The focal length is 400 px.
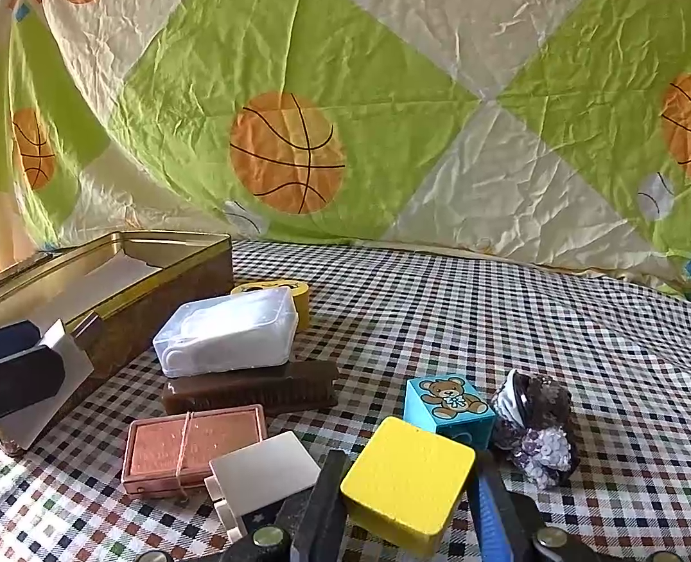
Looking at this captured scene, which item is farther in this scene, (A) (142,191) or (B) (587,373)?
(A) (142,191)

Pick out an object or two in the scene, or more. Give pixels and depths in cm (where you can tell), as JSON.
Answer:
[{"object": "copper case", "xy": [191, 447], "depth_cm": 16.0}, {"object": "clear plastic box", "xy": [226, 335]}, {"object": "blue teddy cube", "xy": [447, 409], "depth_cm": 16.9}, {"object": "yellow block", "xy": [406, 483], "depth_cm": 9.1}, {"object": "white brick", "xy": [264, 476], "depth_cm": 13.0}, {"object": "basketball-print sheet", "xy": [402, 110], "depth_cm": 44.0}]

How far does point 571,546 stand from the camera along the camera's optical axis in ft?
0.185

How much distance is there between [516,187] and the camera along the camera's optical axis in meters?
0.444

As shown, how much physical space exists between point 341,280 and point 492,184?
0.710ft

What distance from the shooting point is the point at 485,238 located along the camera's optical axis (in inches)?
18.77

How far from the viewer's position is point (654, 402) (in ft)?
0.697

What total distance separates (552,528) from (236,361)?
0.173 meters

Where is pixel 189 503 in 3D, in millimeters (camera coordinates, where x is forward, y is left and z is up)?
(148, 75, -95)

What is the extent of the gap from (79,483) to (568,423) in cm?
25.4

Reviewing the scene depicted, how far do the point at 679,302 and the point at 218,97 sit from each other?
655 mm

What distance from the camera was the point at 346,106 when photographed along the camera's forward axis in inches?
17.71

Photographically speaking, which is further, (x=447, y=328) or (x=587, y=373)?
(x=447, y=328)

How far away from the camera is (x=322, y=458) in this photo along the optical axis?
0.178 m

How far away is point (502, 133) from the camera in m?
0.427

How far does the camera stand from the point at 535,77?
1.297ft

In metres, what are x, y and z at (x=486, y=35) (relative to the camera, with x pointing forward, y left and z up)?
(0.391, -0.151, 0.308)

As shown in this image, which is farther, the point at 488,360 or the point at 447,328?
the point at 447,328
